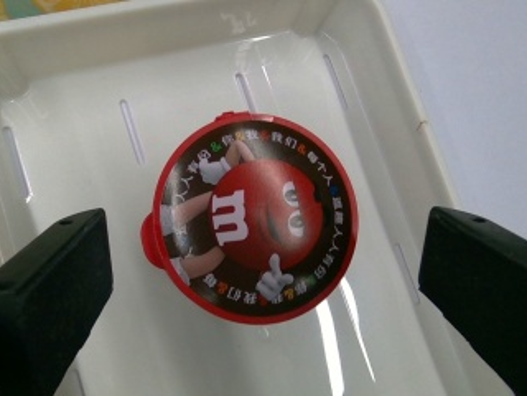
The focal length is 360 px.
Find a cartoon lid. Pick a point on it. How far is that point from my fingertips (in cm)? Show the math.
Where the fingertips would meet: pixel (261, 218), depth ≈ 11.2 cm
Cartoon lid: pixel (249, 226), depth ≈ 10.5 cm
Forward = object depth - fingertip depth = 10.5 - 11.2 = -0.7 cm
Right of the fingertips ≈ -0.4 cm
Down from the fingertips ≈ 0.2 cm
Total distance = sqrt(forward^2 + right^2 + down^2) = sqrt((-0.7)^2 + (-0.4)^2 + 0.2^2) = 0.8 cm
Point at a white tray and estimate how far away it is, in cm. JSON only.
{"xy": [65, 96], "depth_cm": 17.7}
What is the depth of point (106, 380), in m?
0.163
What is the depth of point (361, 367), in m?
0.188
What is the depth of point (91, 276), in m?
0.081
